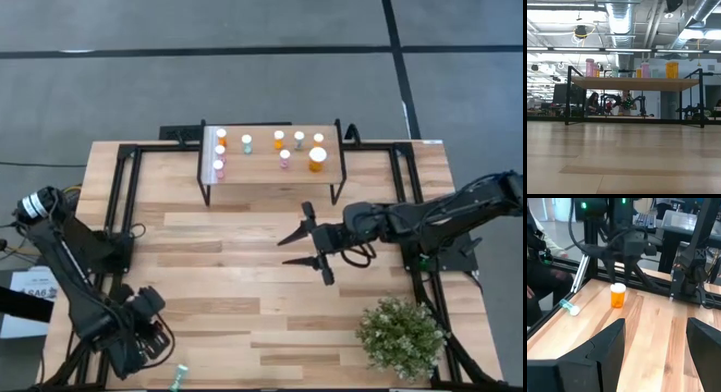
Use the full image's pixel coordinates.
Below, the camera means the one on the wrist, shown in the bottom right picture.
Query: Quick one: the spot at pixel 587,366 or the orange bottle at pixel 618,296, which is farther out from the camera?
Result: the orange bottle at pixel 618,296
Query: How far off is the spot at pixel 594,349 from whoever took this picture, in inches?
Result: about 2.7 inches
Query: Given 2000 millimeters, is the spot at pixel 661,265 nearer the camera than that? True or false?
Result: true
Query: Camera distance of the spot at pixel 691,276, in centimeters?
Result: about 55.5 centimeters
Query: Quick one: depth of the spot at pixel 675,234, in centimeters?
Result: about 87.5 centimeters
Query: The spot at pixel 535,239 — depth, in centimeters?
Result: about 67.9 centimeters
